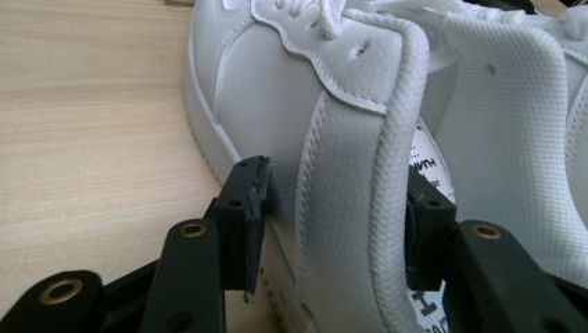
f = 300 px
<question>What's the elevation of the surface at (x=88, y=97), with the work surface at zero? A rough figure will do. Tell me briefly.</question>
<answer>It's 0cm up.</answer>
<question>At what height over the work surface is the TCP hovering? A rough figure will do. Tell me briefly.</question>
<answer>The tips are 4cm up.</answer>
